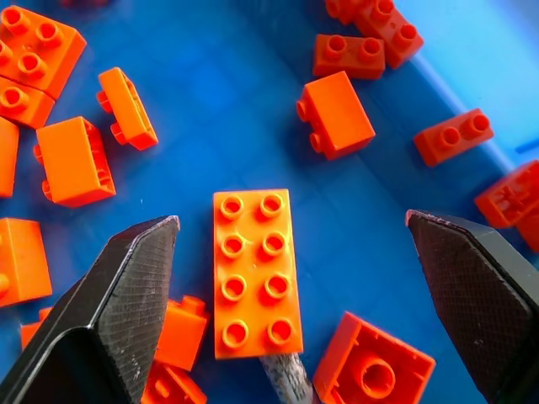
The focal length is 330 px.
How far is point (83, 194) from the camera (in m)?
0.12
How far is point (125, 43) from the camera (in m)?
0.15
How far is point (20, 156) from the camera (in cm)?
13.6
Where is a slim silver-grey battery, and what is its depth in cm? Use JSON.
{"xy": [285, 379], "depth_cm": 11.1}
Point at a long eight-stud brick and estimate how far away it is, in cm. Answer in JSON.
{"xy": [252, 268], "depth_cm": 11.6}
